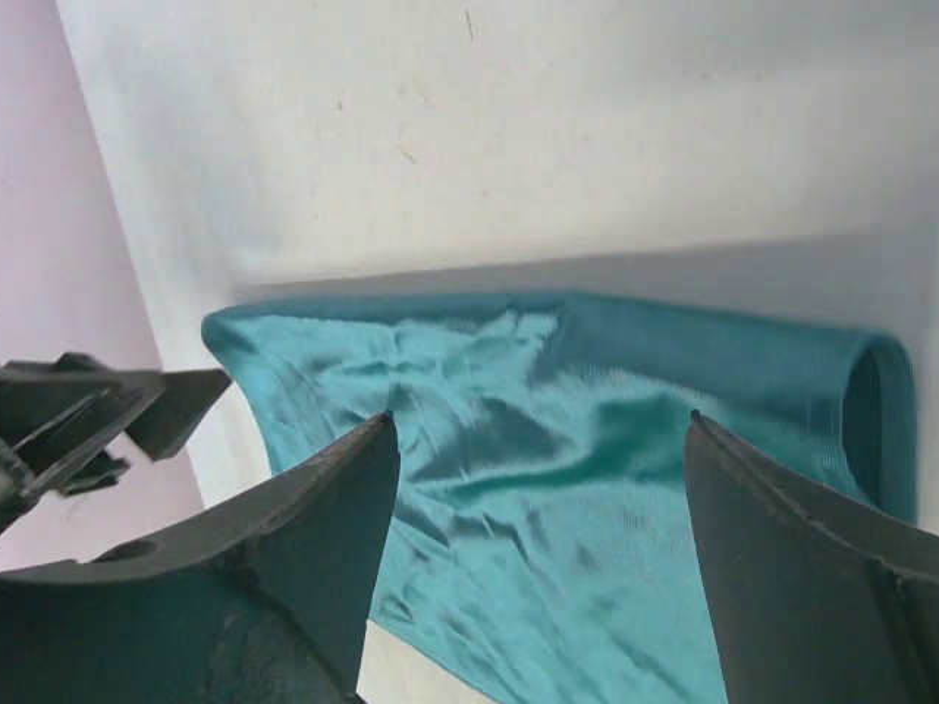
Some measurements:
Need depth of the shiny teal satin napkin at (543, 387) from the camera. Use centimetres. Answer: Depth: 24.6 cm.
